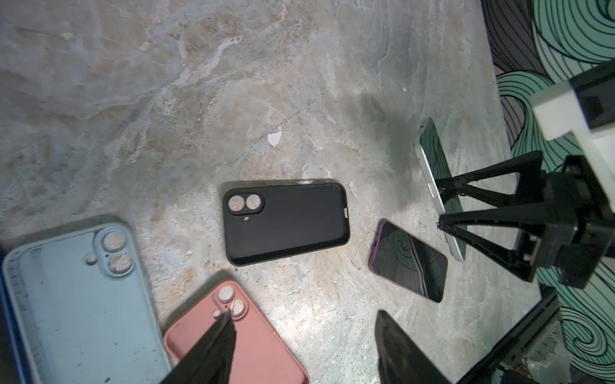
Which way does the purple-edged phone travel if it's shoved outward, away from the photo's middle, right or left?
right
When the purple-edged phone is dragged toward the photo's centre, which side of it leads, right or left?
left
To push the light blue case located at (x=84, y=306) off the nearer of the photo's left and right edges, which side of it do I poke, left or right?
right
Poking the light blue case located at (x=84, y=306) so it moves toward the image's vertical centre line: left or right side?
left
